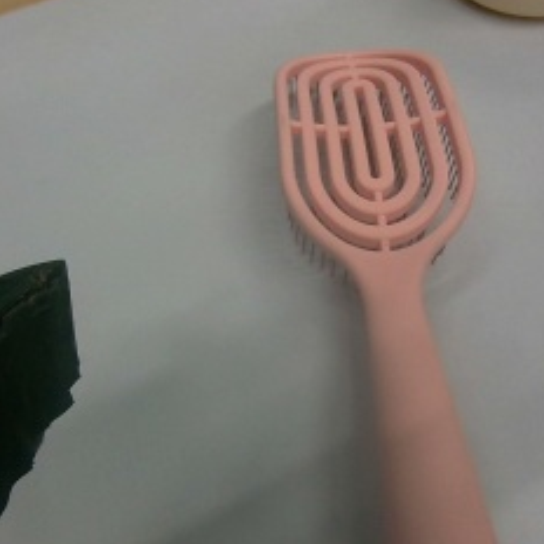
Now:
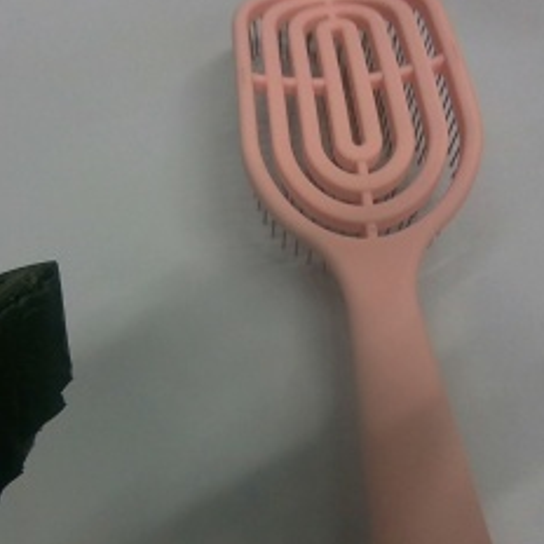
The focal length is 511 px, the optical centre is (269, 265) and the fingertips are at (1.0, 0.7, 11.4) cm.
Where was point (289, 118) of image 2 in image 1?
[319, 156]
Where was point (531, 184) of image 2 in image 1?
[521, 217]
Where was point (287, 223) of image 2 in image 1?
[315, 238]
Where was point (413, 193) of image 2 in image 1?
[420, 216]
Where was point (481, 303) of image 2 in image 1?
[479, 313]
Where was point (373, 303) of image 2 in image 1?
[386, 303]
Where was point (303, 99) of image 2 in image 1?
[331, 141]
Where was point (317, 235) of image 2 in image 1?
[340, 248]
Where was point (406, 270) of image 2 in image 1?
[414, 279]
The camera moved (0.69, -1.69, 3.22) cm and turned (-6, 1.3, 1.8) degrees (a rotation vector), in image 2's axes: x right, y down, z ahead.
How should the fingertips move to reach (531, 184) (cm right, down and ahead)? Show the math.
In image 1: (521, 217)
Lens distortion: small
Corrected for the turn = (521, 217) rotated by (6, -1.3, -1.8) degrees = (508, 155)
Shift in y = 155 - 184 = -29 px
Pixels from centre = 155 - 265 = -110 px
Depth = (focal length · move down - pixels from centre · move ahead) / shift = (511 · (-1.69) - (-110) · 3.22) / (-29) = (-863.59 - (-354.2)) / (-29) = -509.39 / (-29) = 17.6 cm
Right of the camera = (x - centre x) · depth / focal length = (531 - 269) · 17.6 / 511 = 9.0 cm
Down from the camera = (y - centre y) · depth / focal length = (184 - 265) · 17.6 / 511 = -2.8 cm
From the fingertips = (right, down, depth) - fingertips = (9.0, -2.8, 17.6) - (1.0, 0.7, 11.4) = (8.0, -3.5, 6.2) cm
Between the fingers? no
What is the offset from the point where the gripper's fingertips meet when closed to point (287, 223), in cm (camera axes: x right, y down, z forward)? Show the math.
In image 1: (315, 238)
Lens distortion: small
Corrected for the turn = (315, 238) rotated by (6, -1.3, -1.8) degrees = (302, 183)
Shift in y = 183 - 223 = -40 px
Pixels from centre = 183 - 265 = -82 px
Depth = (focal length · move down - pixels from centre · move ahead) / shift = (511 · (-1.69) - (-82) · 3.22) / (-40) = (-863.59 - (-264.04)) / (-40) = -599.55 / (-40) = 15.0 cm
Right of the camera = (x - centre x) · depth / focal length = (287 - 269) · 15.0 / 511 = 0.5 cm
Down from the camera = (y - centre y) · depth / focal length = (223 - 265) · 15.0 / 511 = -1.2 cm
From the fingertips = (right, down, depth) - fingertips = (0.5, -1.2, 15.0) - (1.0, 0.7, 11.4) = (-0.5, -1.9, 3.6) cm
Between the fingers? no
